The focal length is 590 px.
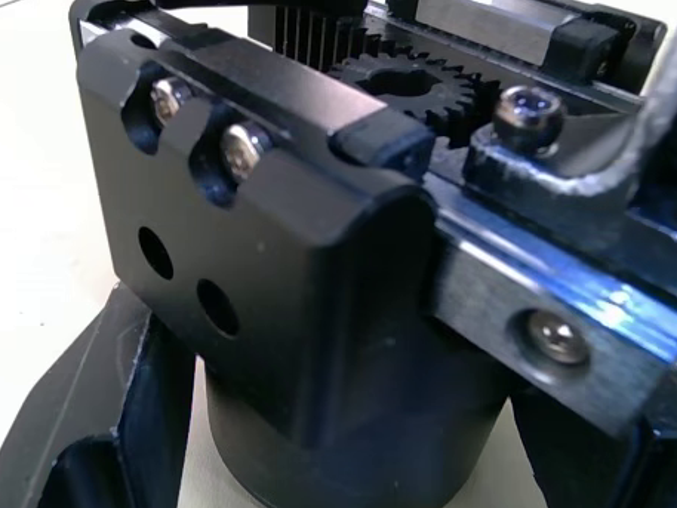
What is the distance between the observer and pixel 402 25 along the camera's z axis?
74mm

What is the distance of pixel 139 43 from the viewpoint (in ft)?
0.20

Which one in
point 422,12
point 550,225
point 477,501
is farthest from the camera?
point 477,501

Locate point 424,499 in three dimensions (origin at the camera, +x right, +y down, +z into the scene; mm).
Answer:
(12, 34, 83)

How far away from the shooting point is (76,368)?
63mm

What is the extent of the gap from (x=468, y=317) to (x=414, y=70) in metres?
0.03

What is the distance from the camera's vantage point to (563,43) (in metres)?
0.06

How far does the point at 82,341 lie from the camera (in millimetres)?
66

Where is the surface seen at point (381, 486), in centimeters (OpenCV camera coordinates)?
(0.6, 3.0, 7.8)

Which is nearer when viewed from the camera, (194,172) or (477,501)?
(194,172)

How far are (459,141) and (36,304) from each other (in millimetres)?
97

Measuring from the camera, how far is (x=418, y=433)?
7.1 cm

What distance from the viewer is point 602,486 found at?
67 mm

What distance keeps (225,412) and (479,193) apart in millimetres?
45

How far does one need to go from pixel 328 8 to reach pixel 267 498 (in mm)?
70

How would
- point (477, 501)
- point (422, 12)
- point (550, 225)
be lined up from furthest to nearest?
point (477, 501)
point (422, 12)
point (550, 225)

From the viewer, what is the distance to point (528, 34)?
0.07 meters

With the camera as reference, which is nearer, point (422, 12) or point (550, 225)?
point (550, 225)

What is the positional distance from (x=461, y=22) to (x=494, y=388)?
0.147 ft

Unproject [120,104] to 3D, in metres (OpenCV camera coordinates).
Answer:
(-0.021, -0.015, 0.056)

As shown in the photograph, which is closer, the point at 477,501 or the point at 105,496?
the point at 105,496

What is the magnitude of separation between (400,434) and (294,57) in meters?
0.05

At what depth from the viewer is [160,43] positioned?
0.195 feet
